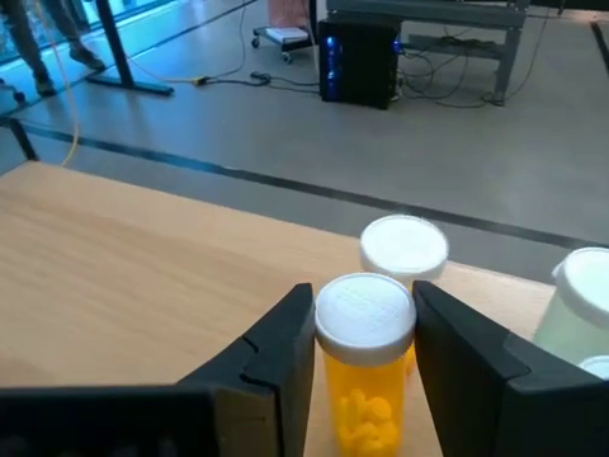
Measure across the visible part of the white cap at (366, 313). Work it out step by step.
Real size ~ 2.3 cm
Endpoints: (366, 273), (366, 364)
Size in the image = 364 - 273 = 91 px
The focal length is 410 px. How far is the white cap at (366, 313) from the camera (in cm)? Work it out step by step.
Distance = focal length * real size / size in the image = 410 * 2.3 / 91 = 10.4 cm
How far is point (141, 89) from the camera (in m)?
2.789
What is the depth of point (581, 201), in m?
1.855
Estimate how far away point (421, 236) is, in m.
0.127
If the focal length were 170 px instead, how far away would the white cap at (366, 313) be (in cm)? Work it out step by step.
Distance = focal length * real size / size in the image = 170 * 2.3 / 91 = 4.3 cm
